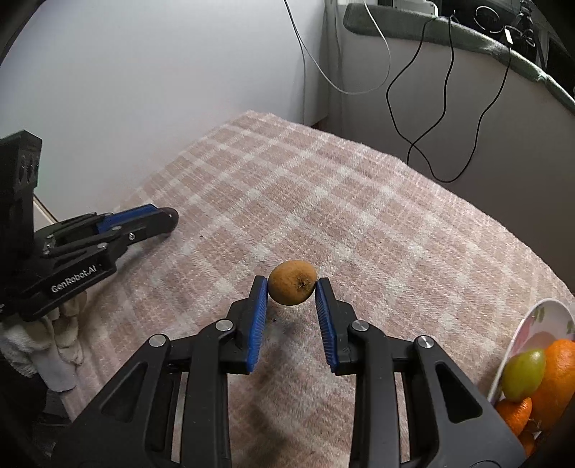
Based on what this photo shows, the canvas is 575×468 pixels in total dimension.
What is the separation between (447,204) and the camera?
0.581 ft

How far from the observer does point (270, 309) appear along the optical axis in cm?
14.2

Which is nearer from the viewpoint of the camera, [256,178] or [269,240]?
[269,240]

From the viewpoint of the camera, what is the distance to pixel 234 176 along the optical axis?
0.734 ft

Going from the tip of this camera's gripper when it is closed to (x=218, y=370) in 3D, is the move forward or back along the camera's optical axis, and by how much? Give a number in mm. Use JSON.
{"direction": "back", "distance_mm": 74}

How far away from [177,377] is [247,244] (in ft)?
0.39

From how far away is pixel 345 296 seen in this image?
140 millimetres

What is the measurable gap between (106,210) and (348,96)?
0.55 m

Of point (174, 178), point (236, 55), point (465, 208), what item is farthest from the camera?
point (236, 55)

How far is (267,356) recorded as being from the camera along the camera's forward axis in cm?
12.2

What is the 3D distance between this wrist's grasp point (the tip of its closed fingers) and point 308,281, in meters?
0.01

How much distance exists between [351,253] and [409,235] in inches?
2.12

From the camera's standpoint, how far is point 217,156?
0.821 ft

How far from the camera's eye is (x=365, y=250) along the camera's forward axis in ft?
0.52

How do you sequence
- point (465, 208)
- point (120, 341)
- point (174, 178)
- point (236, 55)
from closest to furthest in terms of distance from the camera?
1. point (120, 341)
2. point (465, 208)
3. point (174, 178)
4. point (236, 55)

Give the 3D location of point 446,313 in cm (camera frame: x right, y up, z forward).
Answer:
(11.4, -6.2, 12.1)

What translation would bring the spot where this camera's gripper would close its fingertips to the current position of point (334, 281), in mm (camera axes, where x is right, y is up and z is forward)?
(30, -1, 19)

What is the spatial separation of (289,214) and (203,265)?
82 millimetres

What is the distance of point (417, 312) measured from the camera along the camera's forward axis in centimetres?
12.6

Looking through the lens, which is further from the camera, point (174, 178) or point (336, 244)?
point (174, 178)

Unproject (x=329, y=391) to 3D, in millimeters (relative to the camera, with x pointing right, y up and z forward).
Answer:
(24, -98, 104)

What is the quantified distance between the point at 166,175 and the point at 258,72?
24.5 centimetres

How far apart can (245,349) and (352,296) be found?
0.302 feet

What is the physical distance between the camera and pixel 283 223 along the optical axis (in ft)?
0.60

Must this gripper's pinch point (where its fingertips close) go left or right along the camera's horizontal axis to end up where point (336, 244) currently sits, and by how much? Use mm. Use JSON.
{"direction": "right", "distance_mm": 35}

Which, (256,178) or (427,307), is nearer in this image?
(427,307)

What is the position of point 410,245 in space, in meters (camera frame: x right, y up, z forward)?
(0.097, -0.014, 0.157)
